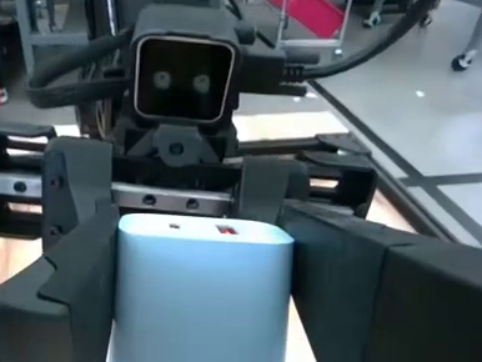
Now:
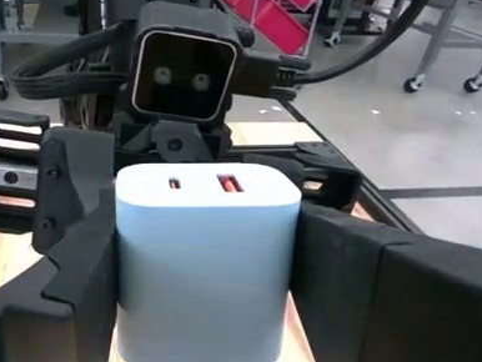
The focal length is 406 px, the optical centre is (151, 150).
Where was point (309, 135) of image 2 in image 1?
[332, 126]
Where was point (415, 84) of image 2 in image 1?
[464, 61]
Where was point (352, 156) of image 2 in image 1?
[394, 142]
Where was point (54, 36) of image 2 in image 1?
[82, 36]
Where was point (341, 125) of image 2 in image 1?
[382, 110]
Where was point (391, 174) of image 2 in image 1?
[437, 159]
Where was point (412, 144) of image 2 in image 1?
[462, 126]
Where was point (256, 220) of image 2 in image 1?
moved
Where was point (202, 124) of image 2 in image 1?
moved
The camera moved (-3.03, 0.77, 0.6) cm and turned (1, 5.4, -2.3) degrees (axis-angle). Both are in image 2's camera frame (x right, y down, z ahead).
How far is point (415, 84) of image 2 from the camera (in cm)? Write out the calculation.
In image 1: (464, 61)
Lens distortion: small
With the camera's turn undone = (464, 61) rotated by (-1, -5.4, 2.3) degrees = (409, 85)
Shift in x = 409 - 415 = -6 px, too small to triangulate
Depth ≈ 282.4 cm
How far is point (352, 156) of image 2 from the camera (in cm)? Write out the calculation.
In image 1: (394, 142)
Lens distortion: small
With the camera's turn undone = (394, 142) rotated by (-1, -5.4, 2.3) degrees = (345, 158)
Shift in x = 345 - 352 = -7 px, too small to triangulate
Depth ≈ 203.7 cm
